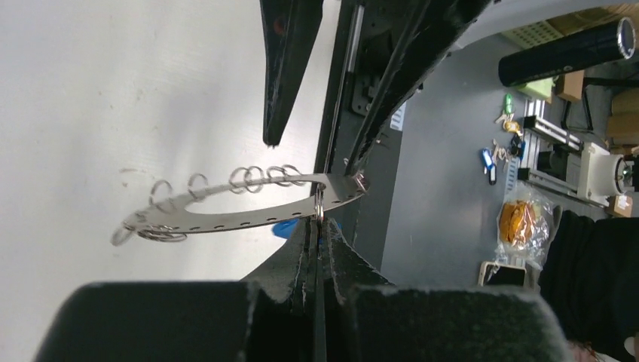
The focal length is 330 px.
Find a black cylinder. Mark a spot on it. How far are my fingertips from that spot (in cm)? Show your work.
Where the fingertips would meet: pixel (320, 224), depth: about 14.9 cm
Black cylinder: pixel (602, 44), depth: about 56.5 cm
Forward = object depth - fingertip depth = 56.5 - 14.9 = 41.6 cm
Right of the fingertips: about 48.9 cm
Down from the fingertips: about -26.1 cm
Total distance = sqrt(forward^2 + right^2 + down^2) = sqrt(41.6^2 + 48.9^2 + (-26.1)^2) = 69.3 cm
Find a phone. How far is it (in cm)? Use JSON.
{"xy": [498, 274], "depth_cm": 69.9}
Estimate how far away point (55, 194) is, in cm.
33.1
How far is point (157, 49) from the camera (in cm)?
37.7
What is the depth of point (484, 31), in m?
0.406
